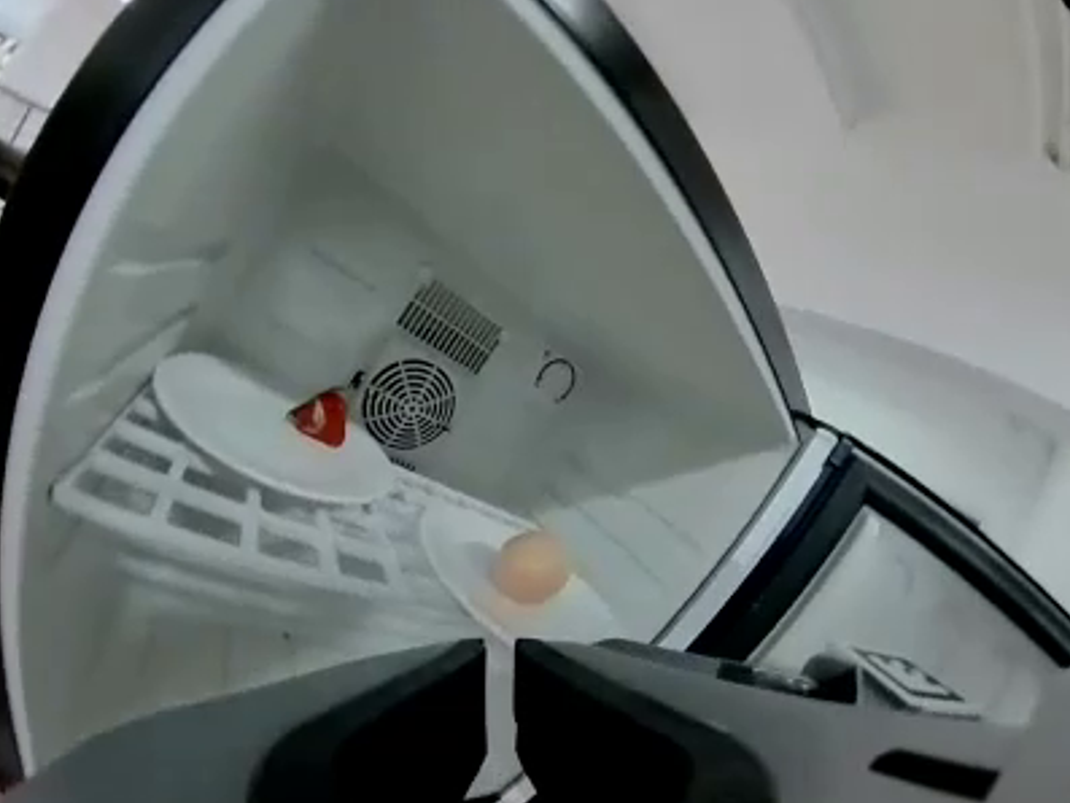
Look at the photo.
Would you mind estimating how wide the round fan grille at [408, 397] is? 76 millimeters.
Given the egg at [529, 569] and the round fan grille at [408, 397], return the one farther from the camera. The round fan grille.
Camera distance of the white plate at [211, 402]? 189 millimeters.
